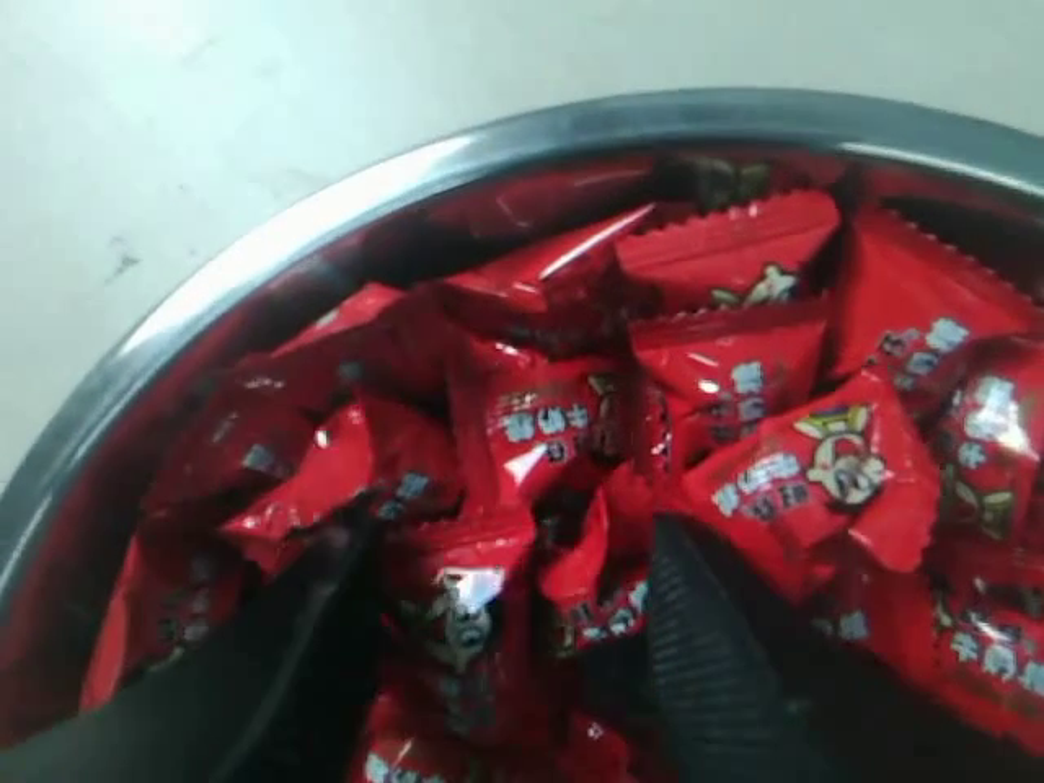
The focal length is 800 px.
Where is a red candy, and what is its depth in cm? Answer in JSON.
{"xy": [907, 325], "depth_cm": 11.7}
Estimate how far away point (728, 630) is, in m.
0.085
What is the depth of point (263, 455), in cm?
12.5
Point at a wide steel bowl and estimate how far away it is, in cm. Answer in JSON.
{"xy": [397, 221], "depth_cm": 12.0}
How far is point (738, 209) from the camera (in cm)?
11.9
